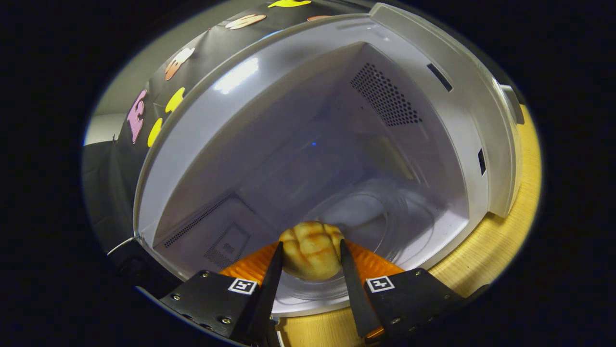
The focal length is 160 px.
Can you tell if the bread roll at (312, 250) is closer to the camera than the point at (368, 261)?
No.
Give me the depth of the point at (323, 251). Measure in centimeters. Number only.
11.9
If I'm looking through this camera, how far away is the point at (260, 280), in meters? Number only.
0.075
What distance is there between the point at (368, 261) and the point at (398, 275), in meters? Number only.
0.032
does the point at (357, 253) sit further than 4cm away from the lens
Yes.
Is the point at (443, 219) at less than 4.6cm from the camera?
No.
